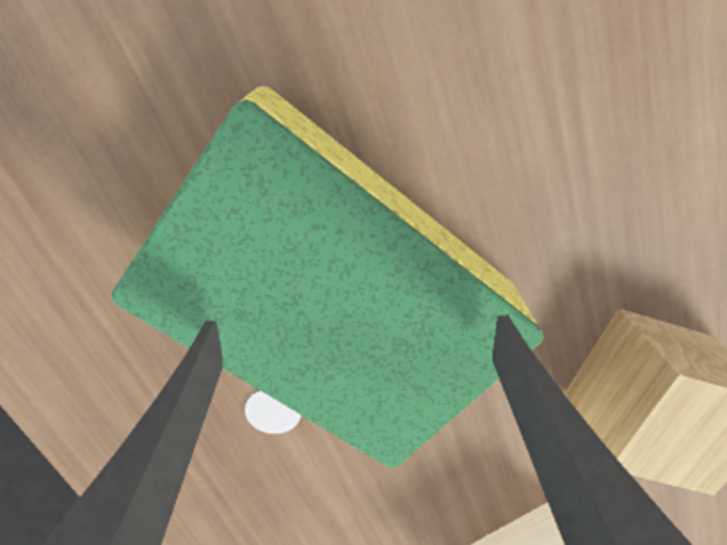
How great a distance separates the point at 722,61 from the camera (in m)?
0.164

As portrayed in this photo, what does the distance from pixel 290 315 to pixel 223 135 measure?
2.14 inches

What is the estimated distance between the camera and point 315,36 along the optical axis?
15.8cm

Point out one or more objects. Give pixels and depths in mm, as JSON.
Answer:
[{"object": "coin", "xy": [269, 414], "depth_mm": 216}, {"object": "cube", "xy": [674, 402], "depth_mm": 167}, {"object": "sponge", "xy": [322, 284], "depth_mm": 153}]

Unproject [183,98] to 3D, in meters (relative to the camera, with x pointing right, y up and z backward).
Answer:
(-0.056, 0.054, -0.165)

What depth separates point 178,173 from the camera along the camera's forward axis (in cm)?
17.4

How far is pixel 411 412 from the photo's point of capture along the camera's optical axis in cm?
17.4

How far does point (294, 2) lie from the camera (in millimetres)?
154

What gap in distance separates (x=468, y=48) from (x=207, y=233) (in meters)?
0.094

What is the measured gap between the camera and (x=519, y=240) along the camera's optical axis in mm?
187

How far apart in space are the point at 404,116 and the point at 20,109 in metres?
0.120

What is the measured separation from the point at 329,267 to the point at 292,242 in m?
0.013

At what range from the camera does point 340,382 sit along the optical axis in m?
0.168

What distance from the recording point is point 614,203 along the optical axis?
18.2cm

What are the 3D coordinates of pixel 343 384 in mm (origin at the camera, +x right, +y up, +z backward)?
(-6, -36, -168)

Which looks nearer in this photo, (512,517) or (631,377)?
(631,377)
